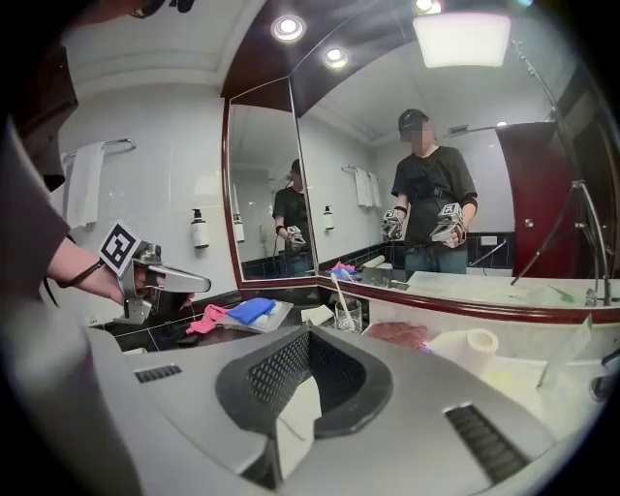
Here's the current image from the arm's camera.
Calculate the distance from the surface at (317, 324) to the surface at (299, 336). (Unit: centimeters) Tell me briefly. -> I get 41.3 cm.
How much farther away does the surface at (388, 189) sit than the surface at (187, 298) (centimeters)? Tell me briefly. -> By about 128.6 cm.
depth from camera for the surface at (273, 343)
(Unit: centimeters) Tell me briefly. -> Around 7.9 cm.
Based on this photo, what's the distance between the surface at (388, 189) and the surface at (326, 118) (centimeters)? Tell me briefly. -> approx 100.1 cm
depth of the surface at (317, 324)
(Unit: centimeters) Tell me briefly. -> It's about 46.4 cm away.
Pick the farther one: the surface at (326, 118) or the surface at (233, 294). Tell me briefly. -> I think the surface at (326, 118).
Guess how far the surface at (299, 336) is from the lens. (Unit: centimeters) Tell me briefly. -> Roughly 9.5 cm from the viewpoint.
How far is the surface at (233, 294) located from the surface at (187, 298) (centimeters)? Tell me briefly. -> Straight line: 47.4 cm.
